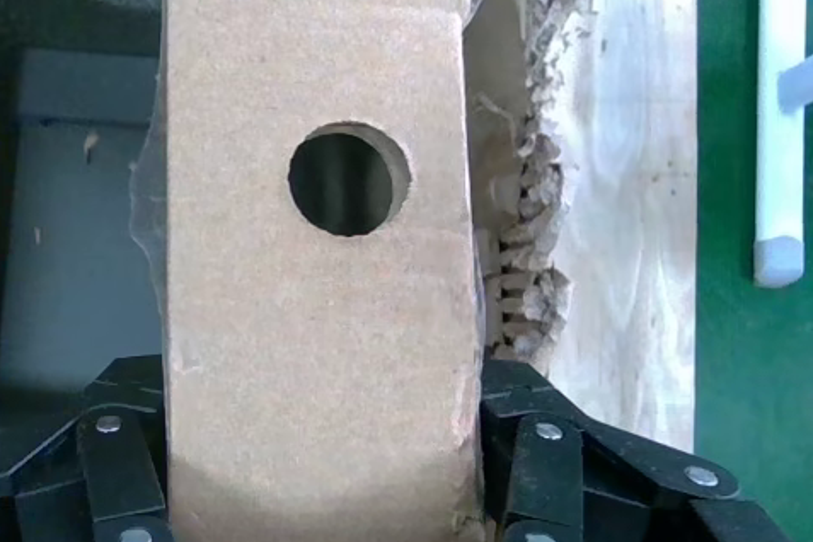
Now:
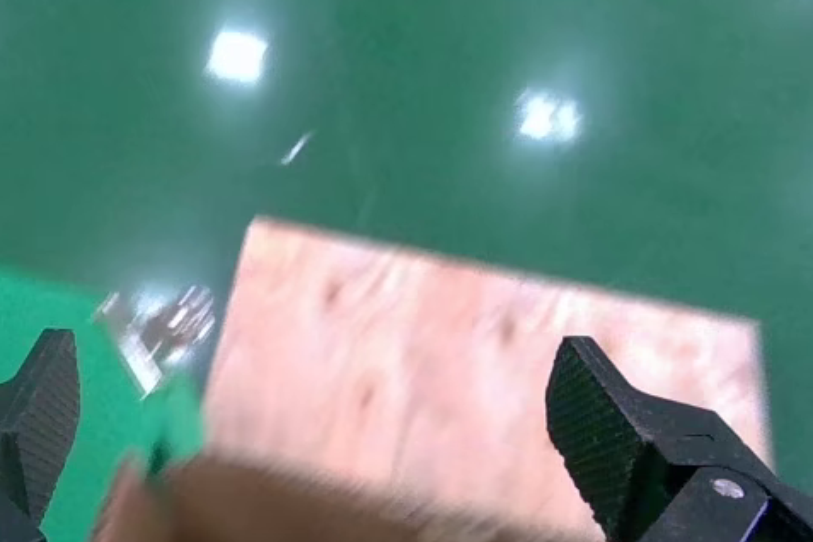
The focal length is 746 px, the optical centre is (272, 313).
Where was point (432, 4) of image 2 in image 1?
out of view
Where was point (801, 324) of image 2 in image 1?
out of view
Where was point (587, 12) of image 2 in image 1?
out of view
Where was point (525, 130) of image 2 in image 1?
out of view
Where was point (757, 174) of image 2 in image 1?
out of view
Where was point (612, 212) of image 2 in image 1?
out of view
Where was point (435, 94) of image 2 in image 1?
out of view
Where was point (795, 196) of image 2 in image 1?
out of view
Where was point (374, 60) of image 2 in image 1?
out of view
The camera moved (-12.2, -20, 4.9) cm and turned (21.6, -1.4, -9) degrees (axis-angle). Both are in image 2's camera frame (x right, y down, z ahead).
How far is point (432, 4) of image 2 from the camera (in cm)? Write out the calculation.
Match in image 1: out of view, so can't triangulate
Estimated depth ≈ 58.8 cm
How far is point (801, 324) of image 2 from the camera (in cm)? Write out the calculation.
Match in image 1: out of view, so can't triangulate
Estimated depth ≈ 50.1 cm
